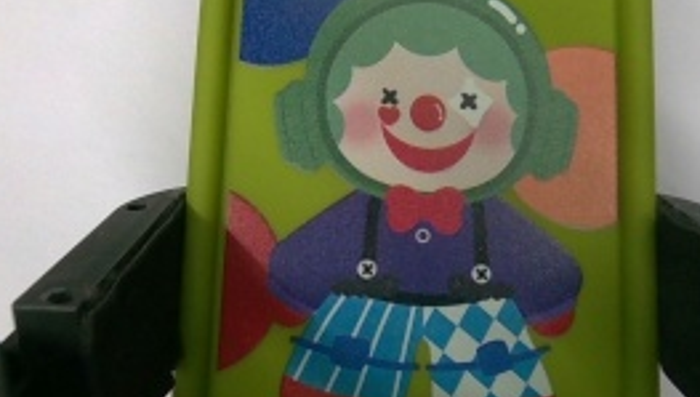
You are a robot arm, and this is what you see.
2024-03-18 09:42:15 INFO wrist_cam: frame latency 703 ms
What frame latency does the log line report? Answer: 703 ms
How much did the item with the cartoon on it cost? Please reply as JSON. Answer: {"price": null, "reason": "The cost can't be told from the photo."}
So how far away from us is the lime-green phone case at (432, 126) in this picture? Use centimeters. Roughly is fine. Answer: 8 cm
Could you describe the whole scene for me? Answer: A flat, lime-green framed object decorated with a cartoon clown sits between two black gripper fingers. The clown has green hair, a red nose, a purple top with a red bow tie, and blue-and-white patterned trousers. The background is plain and pale.
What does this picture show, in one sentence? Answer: It shows a green panel with a smiling cartoon clown printed on it, positioned between the black fingers of a gripper.
